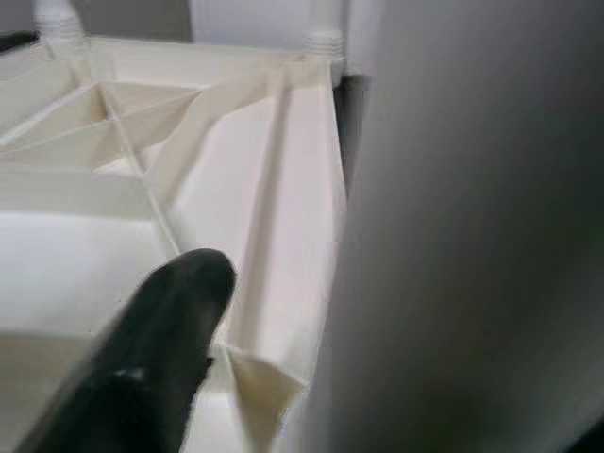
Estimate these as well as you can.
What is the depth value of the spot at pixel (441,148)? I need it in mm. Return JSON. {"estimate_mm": 79}
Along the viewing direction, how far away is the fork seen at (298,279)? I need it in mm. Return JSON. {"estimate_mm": null}
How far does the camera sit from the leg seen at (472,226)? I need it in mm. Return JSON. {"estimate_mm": 68}
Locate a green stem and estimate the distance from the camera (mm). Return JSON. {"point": null, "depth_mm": null}
